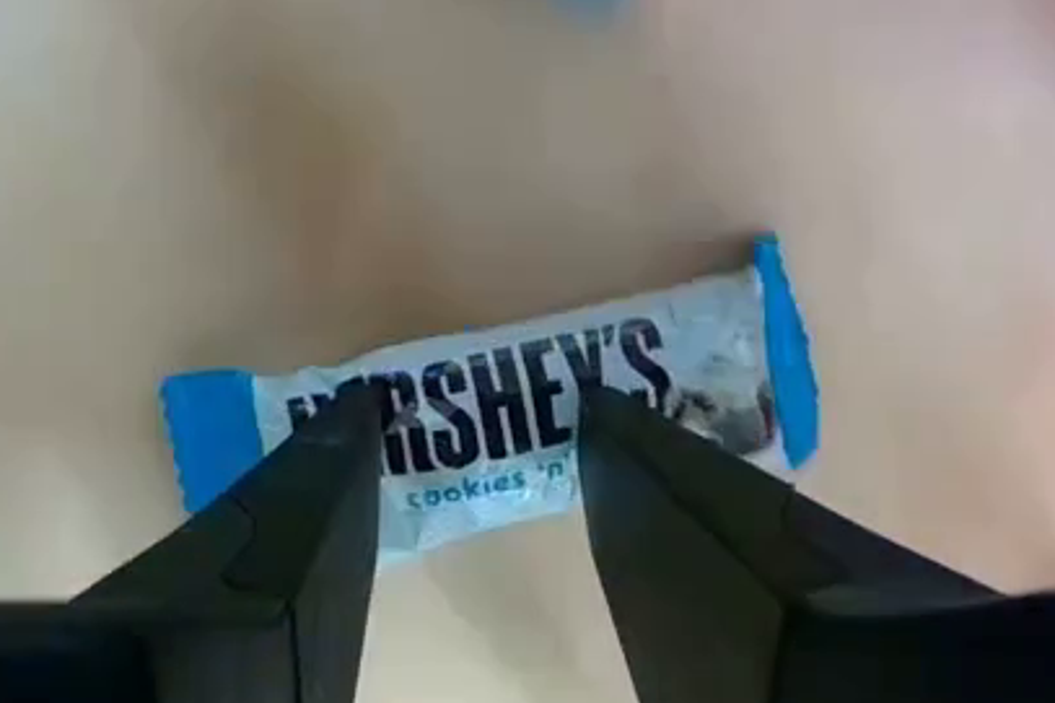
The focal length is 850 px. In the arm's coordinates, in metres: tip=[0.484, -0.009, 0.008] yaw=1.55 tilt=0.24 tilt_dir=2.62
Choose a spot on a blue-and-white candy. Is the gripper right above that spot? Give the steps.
Blue-and-white candy: pixel (486, 421)
Where the gripper would land: (497, 427)
Error right in the image ≈ -0.001 m
Error up in the image ≈ 0.001 m
Image right, in the arm's axes = (cos(yaw), sin(yaw)) = (cos(1.55), sin(1.55)) = (0.021, 1.000)
Image up, in the arm's axes = (-sin(yaw), cos(yaw)) = (-1.000, 0.021)
Move = error right * image right + error up * image up = -0.001 * (0.021, 1.000) + 0.001 * (-1.000, 0.021) = (-0.001, -0.001) m
New position = tip + move = (0.484, -0.009) + (-0.001, -0.001) = (0.483, -0.010) m
Length of the move = sqrt((-0.001)^2 + (-0.001)^2) = 0.001 m
Lined up (within 0.02 m)? 0.001 < 0.02, so yes
